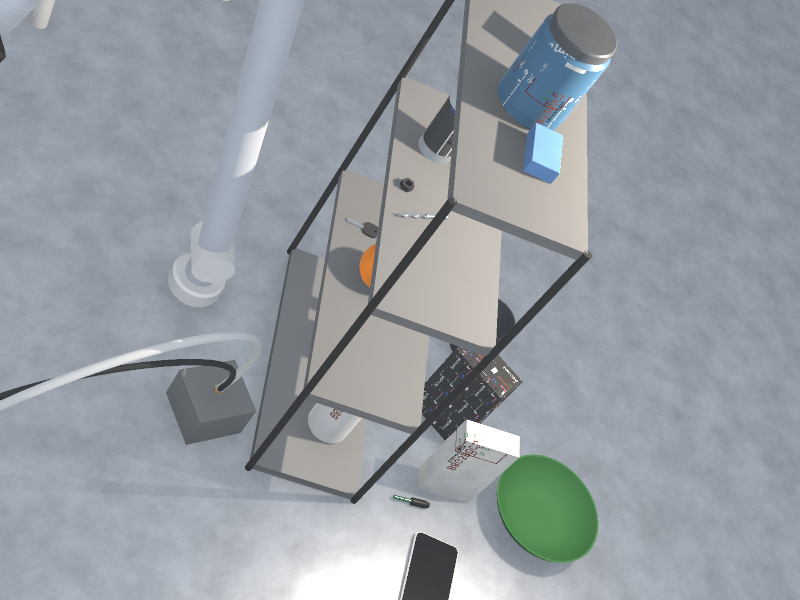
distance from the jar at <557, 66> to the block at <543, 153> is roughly 0.3 feet
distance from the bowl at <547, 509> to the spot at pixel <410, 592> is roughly 1.0 feet
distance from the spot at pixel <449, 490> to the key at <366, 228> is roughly 1.4 feet
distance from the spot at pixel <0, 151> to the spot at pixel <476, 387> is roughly 2.7 feet
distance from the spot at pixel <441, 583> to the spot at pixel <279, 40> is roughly 2.7 feet
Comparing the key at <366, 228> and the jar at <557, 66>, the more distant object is the key.
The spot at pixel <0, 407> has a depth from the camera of 4.8 feet.
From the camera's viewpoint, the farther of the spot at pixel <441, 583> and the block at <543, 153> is the spot at pixel <441, 583>.
